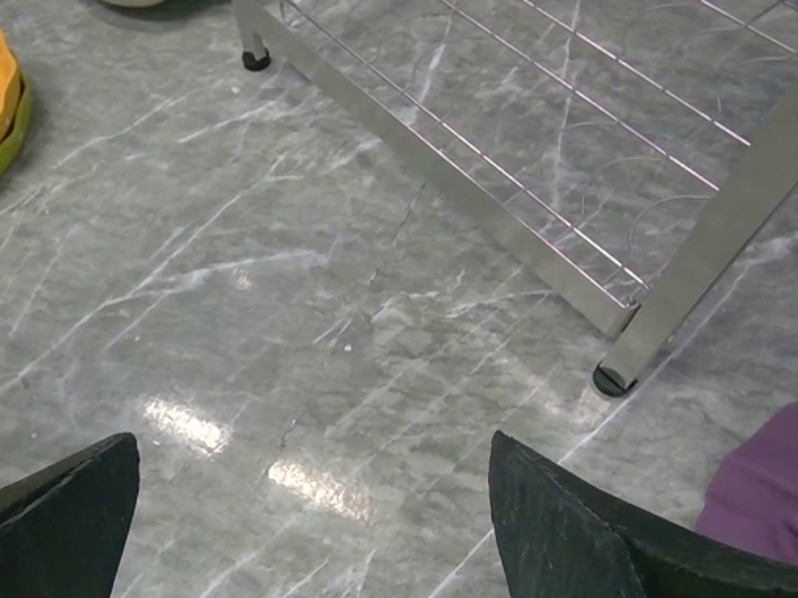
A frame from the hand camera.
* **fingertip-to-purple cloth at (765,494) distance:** 0.292 m.
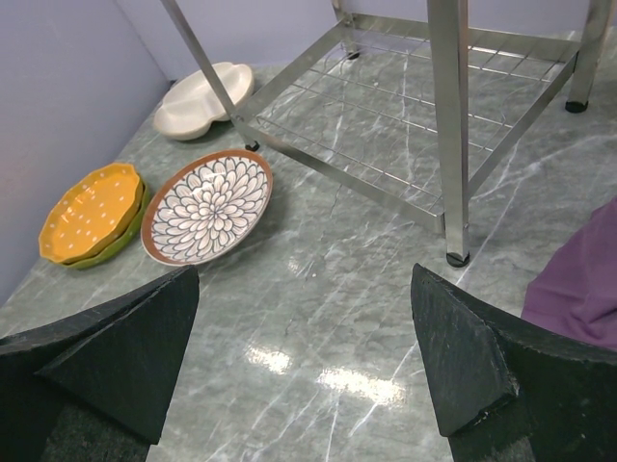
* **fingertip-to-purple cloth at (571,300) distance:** 0.288 m.
